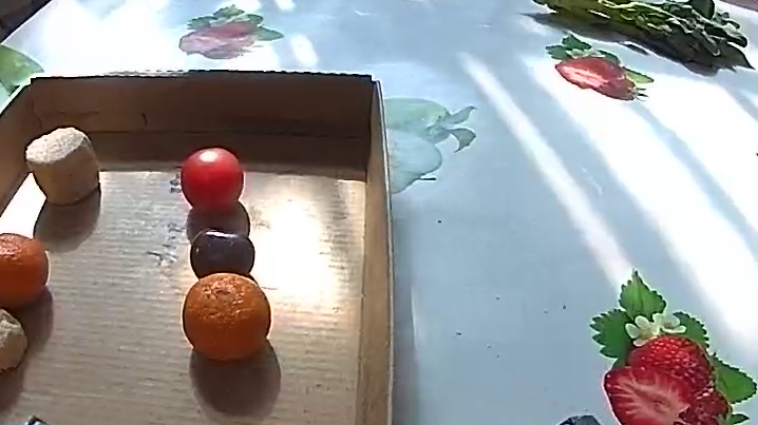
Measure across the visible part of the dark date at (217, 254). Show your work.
True span ≈ 2.6 cm
Opposite edges: (189, 254), (254, 254)
Apparent span = 254 − 189 = 65 px
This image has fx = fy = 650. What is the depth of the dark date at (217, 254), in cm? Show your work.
Distance = focal length × true span / apparent span = 650 × 2.6 / 65 = 26.0 cm
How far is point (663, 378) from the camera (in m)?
0.230
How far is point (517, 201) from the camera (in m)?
0.308
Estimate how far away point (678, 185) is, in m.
0.315
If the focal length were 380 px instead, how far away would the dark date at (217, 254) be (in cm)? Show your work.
Distance = focal length × true span / apparent span = 380 × 2.6 / 65 = 15.2 cm
